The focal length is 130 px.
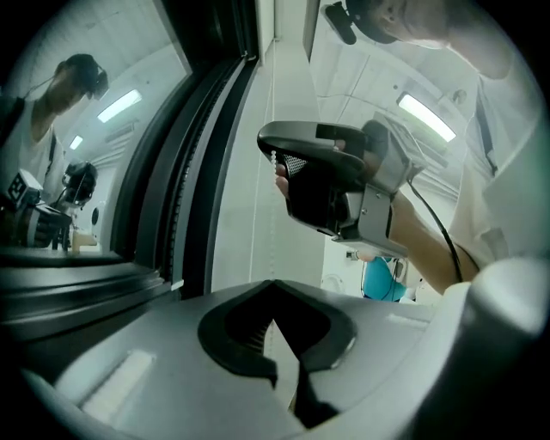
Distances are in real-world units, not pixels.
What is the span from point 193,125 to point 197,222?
0.207m

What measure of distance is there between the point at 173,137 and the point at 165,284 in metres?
0.282

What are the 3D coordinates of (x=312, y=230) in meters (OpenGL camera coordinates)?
(0.080, -0.026, -0.257)

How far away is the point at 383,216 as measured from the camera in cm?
9.0

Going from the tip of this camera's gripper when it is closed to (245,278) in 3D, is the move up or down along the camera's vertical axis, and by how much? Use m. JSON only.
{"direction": "down", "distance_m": 0.071}

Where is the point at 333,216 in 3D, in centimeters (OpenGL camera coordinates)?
(6.8, 0.1, -13.9)

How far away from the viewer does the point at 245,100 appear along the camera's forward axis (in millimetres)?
321

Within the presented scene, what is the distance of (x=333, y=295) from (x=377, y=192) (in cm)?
9.1

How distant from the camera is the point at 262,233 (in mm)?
264

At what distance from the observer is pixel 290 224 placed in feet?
0.863

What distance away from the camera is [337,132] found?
0.096 m

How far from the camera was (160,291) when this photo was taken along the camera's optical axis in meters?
0.145

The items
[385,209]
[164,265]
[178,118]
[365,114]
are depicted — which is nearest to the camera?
[385,209]

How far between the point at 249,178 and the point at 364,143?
0.234 meters

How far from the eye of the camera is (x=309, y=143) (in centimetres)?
10.2

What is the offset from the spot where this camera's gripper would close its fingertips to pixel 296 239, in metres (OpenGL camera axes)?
(0.039, 0.010, -0.149)

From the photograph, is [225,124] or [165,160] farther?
[225,124]

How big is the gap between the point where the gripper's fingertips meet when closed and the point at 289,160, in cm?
12.7

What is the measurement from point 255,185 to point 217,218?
110 mm

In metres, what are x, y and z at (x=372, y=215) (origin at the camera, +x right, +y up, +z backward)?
(0.082, 0.002, -0.092)

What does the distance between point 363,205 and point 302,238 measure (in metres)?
0.173

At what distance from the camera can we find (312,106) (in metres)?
0.316

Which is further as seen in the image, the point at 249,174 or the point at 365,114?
the point at 365,114

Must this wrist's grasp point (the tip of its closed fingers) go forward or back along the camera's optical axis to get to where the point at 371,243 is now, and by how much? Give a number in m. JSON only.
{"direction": "back", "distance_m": 0.020}

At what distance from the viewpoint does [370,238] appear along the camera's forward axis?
0.089m

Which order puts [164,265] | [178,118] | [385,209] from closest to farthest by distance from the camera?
[385,209] < [164,265] < [178,118]

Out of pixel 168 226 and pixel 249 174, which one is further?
pixel 249 174
